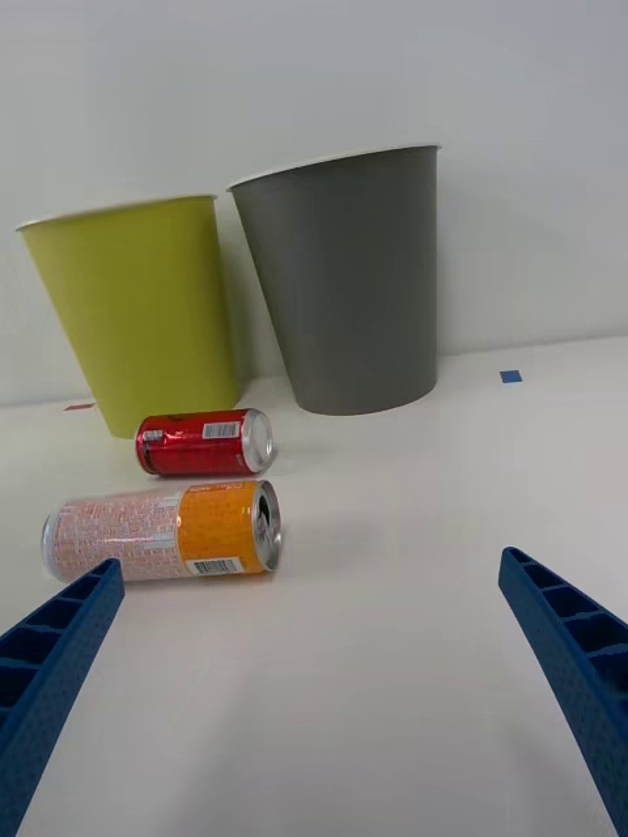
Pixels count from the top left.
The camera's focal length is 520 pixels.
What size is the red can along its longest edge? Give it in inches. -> I'd put the red can at 4.4 inches.
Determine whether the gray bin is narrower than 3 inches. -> No
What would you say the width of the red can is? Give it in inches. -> Maybe 2.0 inches.
